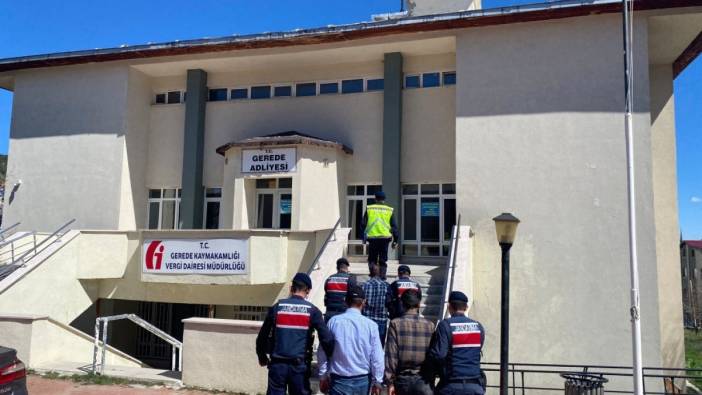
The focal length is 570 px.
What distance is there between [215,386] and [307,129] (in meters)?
9.88

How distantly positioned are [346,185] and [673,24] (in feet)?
31.2

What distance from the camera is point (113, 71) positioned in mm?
18312

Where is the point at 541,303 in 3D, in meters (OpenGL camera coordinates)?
(4.50, -2.50, -13.45)

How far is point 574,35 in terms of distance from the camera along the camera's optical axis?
1409 cm

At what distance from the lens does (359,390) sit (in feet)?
17.0

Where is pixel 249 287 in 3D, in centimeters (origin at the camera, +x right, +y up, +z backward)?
(-267, -236, -1496)

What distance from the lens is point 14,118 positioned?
19.3 meters

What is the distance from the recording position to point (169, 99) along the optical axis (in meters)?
19.3

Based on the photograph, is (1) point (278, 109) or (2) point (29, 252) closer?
(2) point (29, 252)

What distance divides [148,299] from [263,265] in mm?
3811

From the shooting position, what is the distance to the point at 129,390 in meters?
9.06

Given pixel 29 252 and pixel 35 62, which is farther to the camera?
pixel 35 62

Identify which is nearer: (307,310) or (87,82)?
(307,310)

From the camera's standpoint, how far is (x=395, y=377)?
5.33 metres

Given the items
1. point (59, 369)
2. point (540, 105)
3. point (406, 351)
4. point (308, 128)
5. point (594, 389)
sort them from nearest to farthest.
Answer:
point (406, 351), point (594, 389), point (59, 369), point (540, 105), point (308, 128)

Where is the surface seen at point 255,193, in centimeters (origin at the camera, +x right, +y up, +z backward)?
(-288, 12, -1717)

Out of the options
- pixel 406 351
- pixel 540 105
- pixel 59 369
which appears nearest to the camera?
pixel 406 351

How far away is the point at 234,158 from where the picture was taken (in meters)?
17.0

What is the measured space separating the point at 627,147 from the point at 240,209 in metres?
10.8

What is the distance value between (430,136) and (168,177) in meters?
8.73

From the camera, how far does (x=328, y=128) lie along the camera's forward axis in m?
17.4

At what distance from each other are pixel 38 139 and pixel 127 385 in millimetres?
12591
